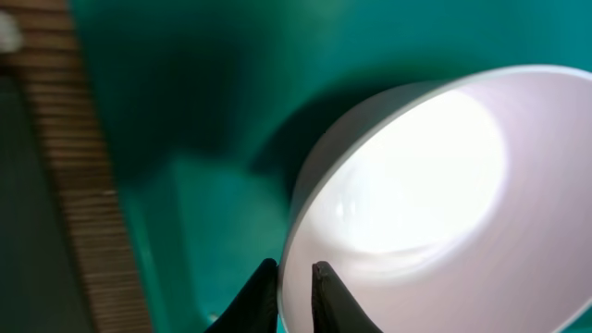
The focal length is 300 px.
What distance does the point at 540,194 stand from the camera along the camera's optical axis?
0.428ft

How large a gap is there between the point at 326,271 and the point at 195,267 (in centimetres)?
7.7

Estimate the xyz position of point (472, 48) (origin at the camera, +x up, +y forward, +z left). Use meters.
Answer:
(0.045, 0.113, -0.067)

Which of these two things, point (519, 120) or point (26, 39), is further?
point (519, 120)

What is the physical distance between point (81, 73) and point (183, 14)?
3.9cm

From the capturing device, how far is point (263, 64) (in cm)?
10.4

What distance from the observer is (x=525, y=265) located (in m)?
0.135

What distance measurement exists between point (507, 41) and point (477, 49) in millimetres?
13

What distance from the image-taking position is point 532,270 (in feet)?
0.436

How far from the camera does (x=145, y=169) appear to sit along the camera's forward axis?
11.3 cm

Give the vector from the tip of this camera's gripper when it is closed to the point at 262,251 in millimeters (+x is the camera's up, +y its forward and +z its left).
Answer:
(-5, 42, 15)

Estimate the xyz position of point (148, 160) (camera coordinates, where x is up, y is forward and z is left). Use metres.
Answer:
(0.003, 0.112, 0.056)

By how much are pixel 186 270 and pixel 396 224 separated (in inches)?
3.83

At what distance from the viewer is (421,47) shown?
0.360 ft

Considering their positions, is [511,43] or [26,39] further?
[511,43]

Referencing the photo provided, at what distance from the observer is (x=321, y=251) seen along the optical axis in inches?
5.13

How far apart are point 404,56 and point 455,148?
4.7 cm

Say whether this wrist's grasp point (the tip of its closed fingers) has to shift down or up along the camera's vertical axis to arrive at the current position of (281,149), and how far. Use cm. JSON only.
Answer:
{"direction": "up", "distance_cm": 4.1}

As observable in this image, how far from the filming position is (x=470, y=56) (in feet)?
0.375

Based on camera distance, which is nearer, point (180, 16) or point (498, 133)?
point (180, 16)

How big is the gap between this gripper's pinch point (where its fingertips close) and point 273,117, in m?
0.056

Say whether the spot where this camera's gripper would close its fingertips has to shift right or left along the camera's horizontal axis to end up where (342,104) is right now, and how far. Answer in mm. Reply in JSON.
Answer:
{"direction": "right", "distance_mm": 18}

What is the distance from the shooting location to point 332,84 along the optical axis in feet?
0.364

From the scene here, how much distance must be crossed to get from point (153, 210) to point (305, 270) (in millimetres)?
66

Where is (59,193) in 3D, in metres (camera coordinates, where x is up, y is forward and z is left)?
(-0.010, 0.113, 0.090)
